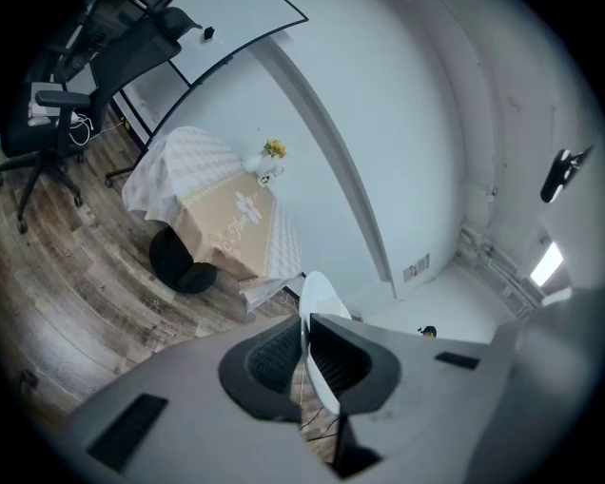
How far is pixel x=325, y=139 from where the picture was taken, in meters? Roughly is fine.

1.03 meters

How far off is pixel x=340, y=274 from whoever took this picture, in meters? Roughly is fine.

1.86 meters

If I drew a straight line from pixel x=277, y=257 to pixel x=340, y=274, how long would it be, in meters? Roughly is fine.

1.42 meters

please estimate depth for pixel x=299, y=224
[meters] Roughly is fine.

1.40 meters

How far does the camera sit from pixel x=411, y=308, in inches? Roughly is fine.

84 inches

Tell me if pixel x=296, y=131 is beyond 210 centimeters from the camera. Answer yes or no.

no

